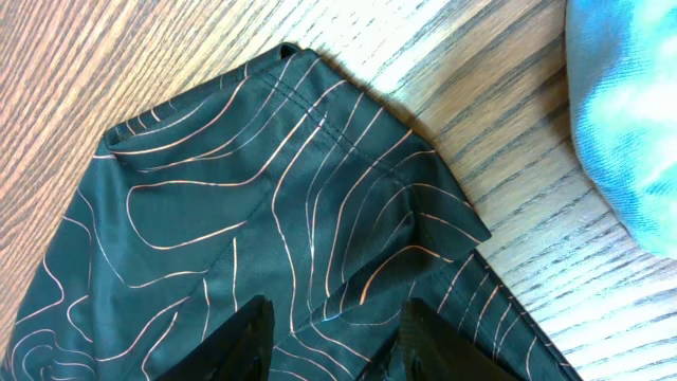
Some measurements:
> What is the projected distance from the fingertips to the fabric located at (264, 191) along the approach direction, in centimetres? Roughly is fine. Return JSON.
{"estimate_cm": 6}
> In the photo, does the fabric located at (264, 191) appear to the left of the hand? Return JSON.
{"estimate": true}
